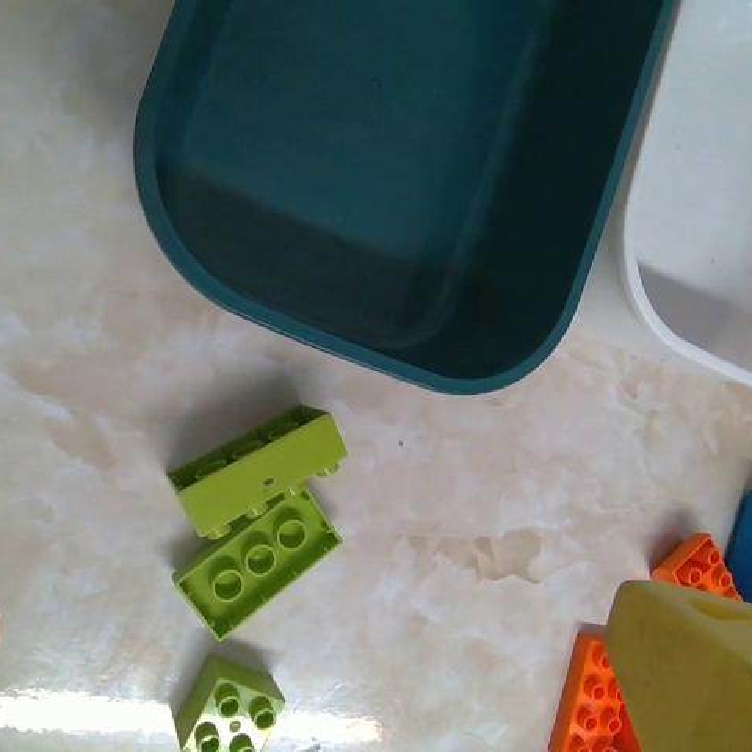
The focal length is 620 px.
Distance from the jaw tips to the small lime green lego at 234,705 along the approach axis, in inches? For the fingertips to be even with the small lime green lego at 234,705, the arm must advance 3.5 in.
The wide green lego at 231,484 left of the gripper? yep
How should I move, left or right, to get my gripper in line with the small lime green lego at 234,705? Horizontally, the small lime green lego at 234,705 is offset from the gripper to the left.
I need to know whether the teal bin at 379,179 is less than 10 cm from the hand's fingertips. nope
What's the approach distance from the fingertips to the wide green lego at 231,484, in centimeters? In the gripper's forward direction, the gap from the tips to the wide green lego at 231,484 measures 11.4 cm.
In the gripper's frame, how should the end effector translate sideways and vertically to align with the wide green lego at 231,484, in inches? The in-plane displacement from the gripper axis to the wide green lego at 231,484 amounts to 1.0 in left and 2.3 in down.
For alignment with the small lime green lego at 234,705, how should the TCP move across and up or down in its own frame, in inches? In the gripper frame, pointing the fingers straight at the small lime green lego at 234,705 calls for a shift of 1.0 in left and 5.8 in down.
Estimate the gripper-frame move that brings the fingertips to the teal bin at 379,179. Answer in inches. The hand-frame displacement from the fingertips to the teal bin at 379,179 is 1.3 in right, 1.3 in up and 8.2 in forward.
